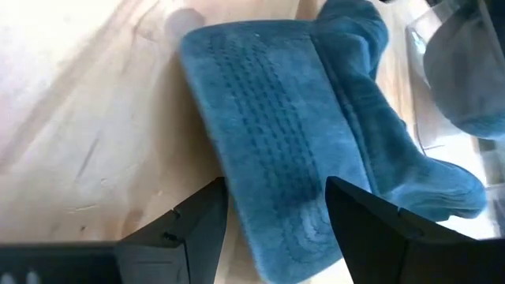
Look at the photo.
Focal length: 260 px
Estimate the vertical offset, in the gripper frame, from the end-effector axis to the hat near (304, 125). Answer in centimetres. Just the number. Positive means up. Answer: 2.1
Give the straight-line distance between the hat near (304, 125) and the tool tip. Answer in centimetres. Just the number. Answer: 3.1
